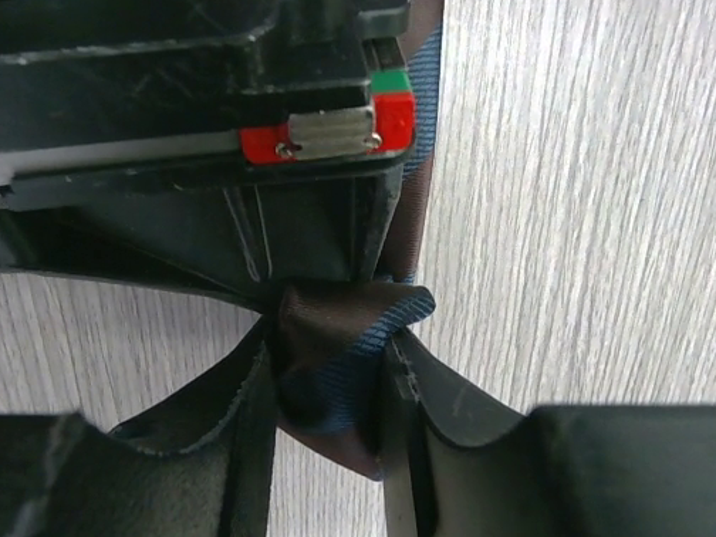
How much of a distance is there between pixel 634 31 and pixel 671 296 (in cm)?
8.0

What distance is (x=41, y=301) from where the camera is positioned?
0.150 m

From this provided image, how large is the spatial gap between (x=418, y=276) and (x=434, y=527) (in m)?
0.095

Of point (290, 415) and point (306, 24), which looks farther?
point (290, 415)

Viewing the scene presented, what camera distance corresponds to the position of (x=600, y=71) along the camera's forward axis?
14.1 cm

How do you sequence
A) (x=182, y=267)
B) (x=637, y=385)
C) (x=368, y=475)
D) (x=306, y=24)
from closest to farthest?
1. (x=306, y=24)
2. (x=182, y=267)
3. (x=368, y=475)
4. (x=637, y=385)

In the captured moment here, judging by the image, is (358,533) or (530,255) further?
(358,533)

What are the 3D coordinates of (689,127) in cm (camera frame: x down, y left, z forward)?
(-3.8, -8.9, 15.0)

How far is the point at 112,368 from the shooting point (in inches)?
6.33

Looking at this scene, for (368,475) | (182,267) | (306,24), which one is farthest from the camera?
(368,475)

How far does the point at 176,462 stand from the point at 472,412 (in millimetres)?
48

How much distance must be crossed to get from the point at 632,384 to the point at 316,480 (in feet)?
0.355

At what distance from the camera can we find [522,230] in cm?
15.7

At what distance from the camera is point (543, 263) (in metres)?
0.162

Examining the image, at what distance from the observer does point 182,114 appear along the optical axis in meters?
0.061

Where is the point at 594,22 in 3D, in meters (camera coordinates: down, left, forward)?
(-0.061, -0.058, 0.136)

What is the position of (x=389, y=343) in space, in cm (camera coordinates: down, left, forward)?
(1.5, -0.7, 11.7)

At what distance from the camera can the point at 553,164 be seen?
0.150 metres

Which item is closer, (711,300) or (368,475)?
(368,475)

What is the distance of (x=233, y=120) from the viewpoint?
0.205 ft

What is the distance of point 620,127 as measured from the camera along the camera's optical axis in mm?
148

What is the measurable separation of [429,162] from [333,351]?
0.056 m

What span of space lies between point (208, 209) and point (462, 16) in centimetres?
7.9
